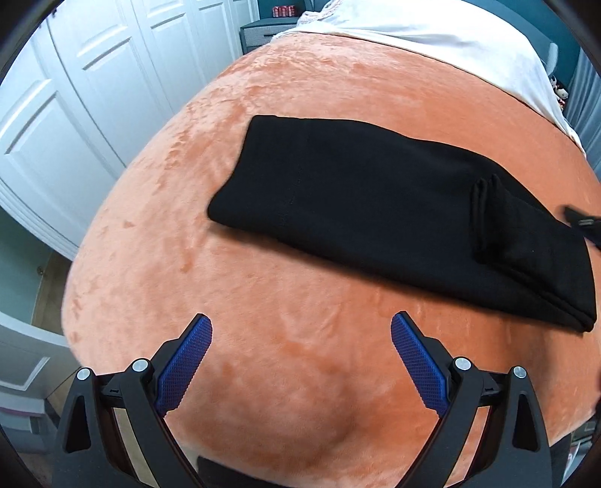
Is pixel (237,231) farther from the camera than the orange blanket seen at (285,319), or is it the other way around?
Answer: pixel (237,231)
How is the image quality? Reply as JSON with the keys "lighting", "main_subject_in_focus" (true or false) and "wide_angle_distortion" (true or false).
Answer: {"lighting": "bright", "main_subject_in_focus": true, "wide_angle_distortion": true}
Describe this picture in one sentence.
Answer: A wide-angle view past two gripper fingers with blue pads shows a partly folded piece of black clothing lying on a plush orange bedspread, with white panelled doors to the left and a white cover at the far end of the bed.
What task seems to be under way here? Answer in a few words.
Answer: Folding a garment
